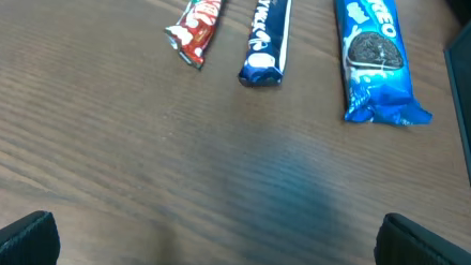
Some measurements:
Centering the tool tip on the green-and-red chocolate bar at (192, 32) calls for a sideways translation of 17 mm to the left.
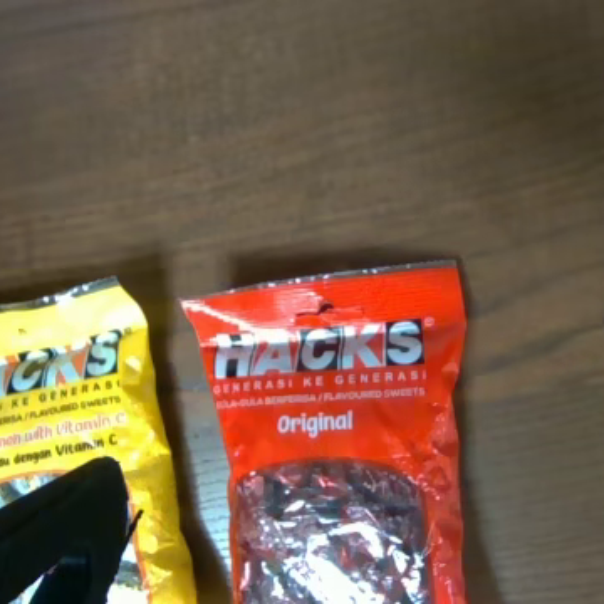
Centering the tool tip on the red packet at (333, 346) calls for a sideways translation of 21 mm to the left.
